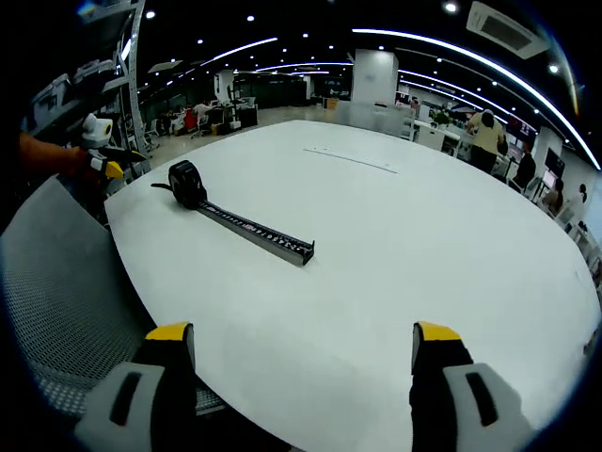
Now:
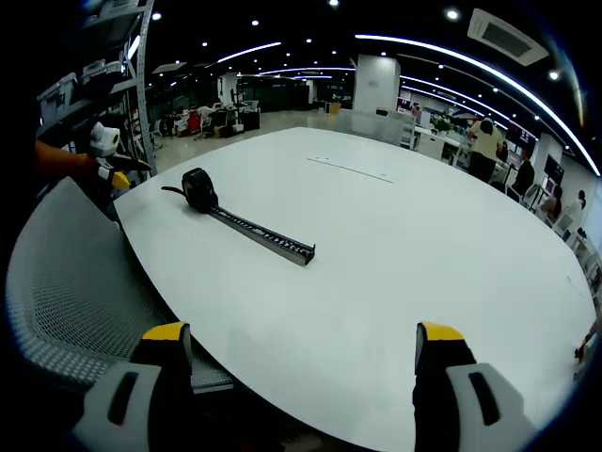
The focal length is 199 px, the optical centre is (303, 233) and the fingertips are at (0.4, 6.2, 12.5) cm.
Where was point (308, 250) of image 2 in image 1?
[306, 247]
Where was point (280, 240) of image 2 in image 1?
[274, 237]
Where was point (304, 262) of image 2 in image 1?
[302, 261]
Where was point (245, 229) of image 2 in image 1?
[235, 225]
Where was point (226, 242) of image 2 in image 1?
[216, 241]
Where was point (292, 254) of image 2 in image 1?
[287, 253]
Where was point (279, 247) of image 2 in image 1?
[273, 244]
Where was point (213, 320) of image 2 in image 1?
[204, 326]
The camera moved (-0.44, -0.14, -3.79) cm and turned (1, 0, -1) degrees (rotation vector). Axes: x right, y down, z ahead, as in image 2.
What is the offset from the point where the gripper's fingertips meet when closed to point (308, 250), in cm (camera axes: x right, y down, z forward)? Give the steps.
Match in image 1: (306, 247)
Lens distortion: small
With the camera's turn undone = (306, 247) rotated by (-1, 0, 1) degrees = (306, 251)
Parallax in x = 306 − 308 = -2 px, too small to triangulate
Depth ≈ 29.0 cm
Right of the camera = (x − centre x) × depth ÷ focal length = (308 − 303) × 29.0 ÷ 199 = 0.7 cm
Down from the camera = (y − centre y) × depth ÷ focal length = (250 − 233) × 29.0 ÷ 199 = 2.5 cm
Offset = (right, down, depth) − fingertips = (0.7, 2.5, 29.0) − (0.4, 6.2, 12.5) = (0.3, -3.7, 16.5) cm
If I closed now, would that point be between the fingertips? no
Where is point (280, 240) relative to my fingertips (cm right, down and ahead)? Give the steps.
Match in image 1: (274, 237)
Lens distortion: small
With the camera's turn undone = (274, 237) rotated by (-1, 0, 1) degrees = (274, 240)
Parallax in x = 274 − 280 = -6 px, too small to triangulate
Depth ≈ 30.8 cm
Right of the camera = (x − centre x) × depth ÷ focal length = (280 − 303) × 30.8 ÷ 199 = -3.6 cm
Down from the camera = (y − centre y) × depth ÷ focal length = (240 − 233) × 30.8 ÷ 199 = 1.1 cm
Offset = (right, down, depth) − fingertips = (-3.6, 1.1, 30.8) − (0.4, 6.2, 12.5) = (-4.0, -5.1, 18.3) cm
If I closed now, would that point be between the fingertips? no
